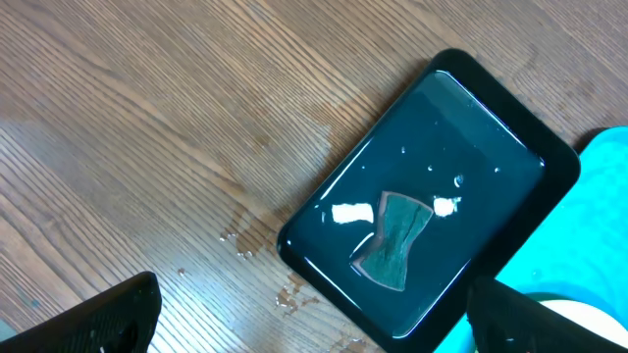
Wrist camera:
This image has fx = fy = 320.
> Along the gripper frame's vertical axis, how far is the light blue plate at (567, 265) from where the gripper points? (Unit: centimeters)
For the arm to point straight at the light blue plate at (567, 265), its up/down shift in gripper coordinates is 16 centimeters down.
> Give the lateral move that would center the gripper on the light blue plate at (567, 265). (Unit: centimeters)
Taken left-right from the claw, the light blue plate at (567, 265) is located 28 centimeters right.
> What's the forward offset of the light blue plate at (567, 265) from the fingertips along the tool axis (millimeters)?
The along-axis distance from the fingertips to the light blue plate at (567, 265) works out to 196 millimeters.
